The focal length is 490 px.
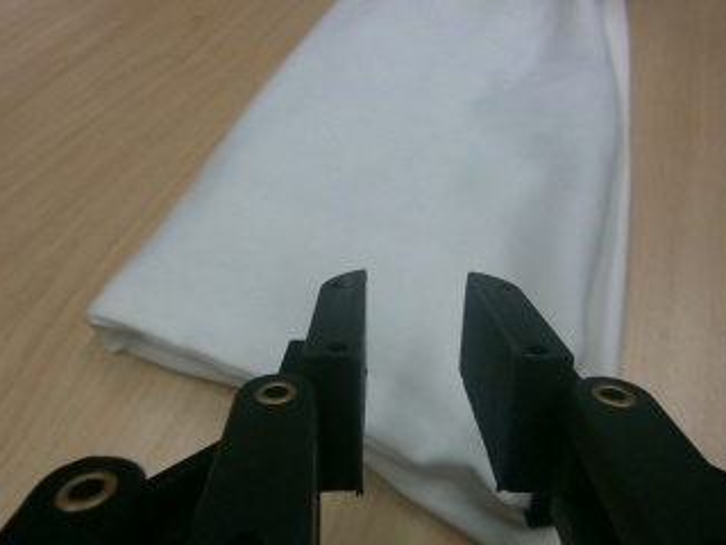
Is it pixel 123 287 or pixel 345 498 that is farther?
pixel 123 287

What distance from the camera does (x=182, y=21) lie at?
35.7 centimetres

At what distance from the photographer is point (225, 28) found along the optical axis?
0.344 metres

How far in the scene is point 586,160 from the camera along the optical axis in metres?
0.181

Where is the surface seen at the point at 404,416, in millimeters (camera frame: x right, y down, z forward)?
(11, 36, 124)

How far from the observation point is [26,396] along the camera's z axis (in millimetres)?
175

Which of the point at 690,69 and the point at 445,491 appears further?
the point at 690,69

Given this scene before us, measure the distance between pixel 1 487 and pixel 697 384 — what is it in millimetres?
224

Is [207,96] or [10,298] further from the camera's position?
[207,96]

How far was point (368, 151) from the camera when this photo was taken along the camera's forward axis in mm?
203

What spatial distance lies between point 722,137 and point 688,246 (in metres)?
0.078

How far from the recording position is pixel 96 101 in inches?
11.71

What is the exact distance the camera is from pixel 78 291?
0.203 metres

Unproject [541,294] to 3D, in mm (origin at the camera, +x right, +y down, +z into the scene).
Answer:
(56, 7, 153)

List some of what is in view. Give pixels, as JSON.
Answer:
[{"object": "cloth", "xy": [432, 146]}]

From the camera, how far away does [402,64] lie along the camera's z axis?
0.778ft

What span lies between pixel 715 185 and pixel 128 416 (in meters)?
0.251

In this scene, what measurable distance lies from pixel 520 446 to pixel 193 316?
0.128 metres
